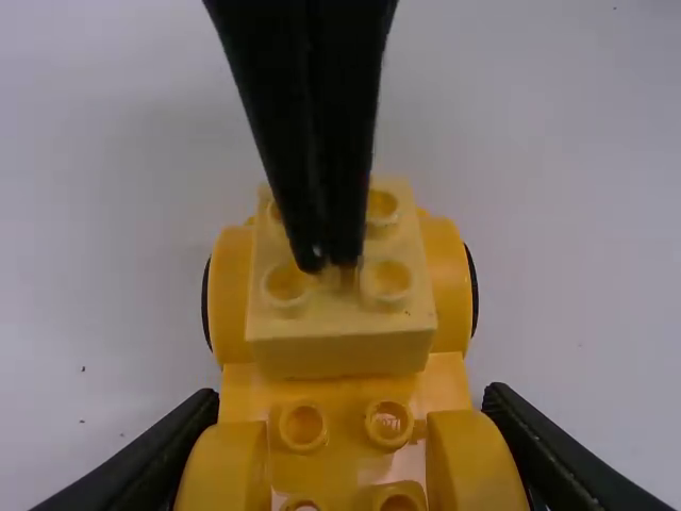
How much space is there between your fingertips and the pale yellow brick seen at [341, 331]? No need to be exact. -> 0.04 meters
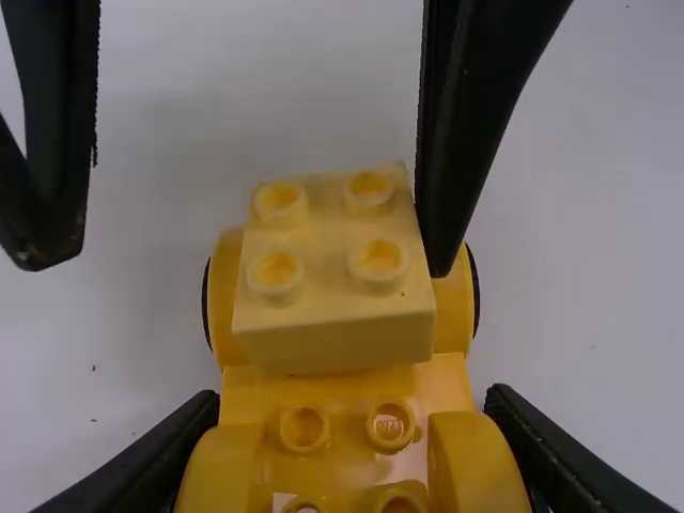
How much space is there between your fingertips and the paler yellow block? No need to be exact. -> 0.04 meters
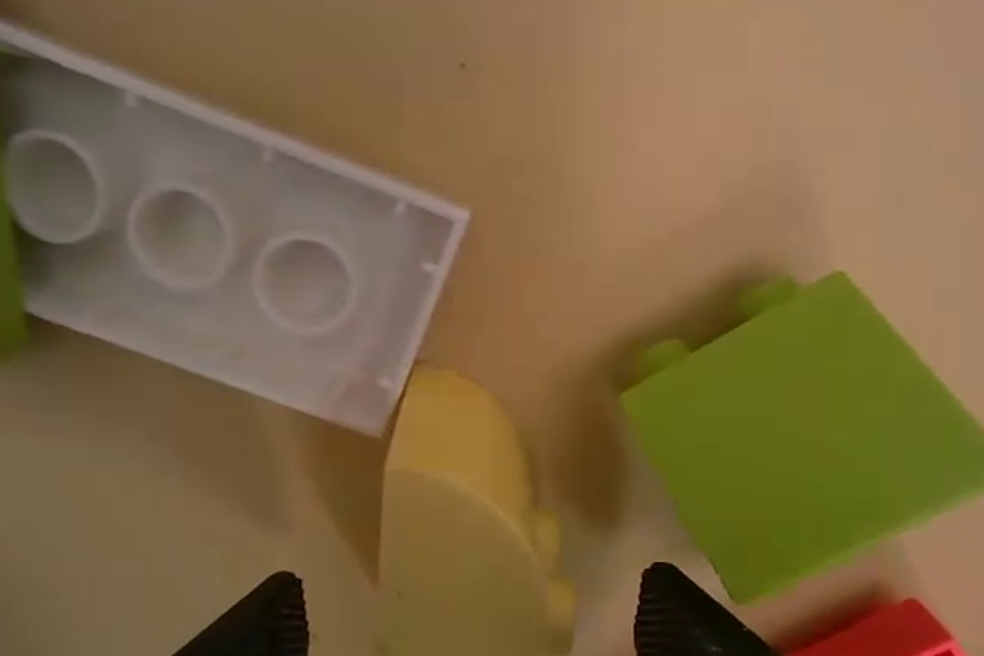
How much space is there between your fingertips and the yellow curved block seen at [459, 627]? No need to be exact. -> 0.02 meters
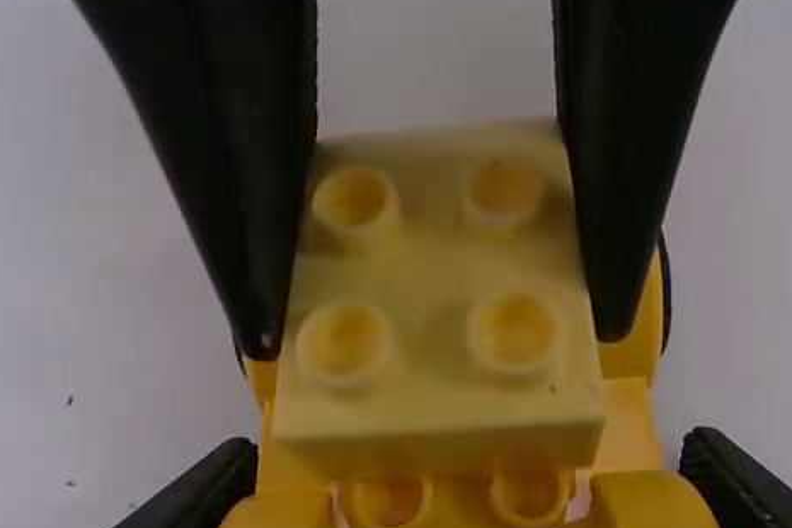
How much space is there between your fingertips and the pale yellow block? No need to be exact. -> 0.04 meters
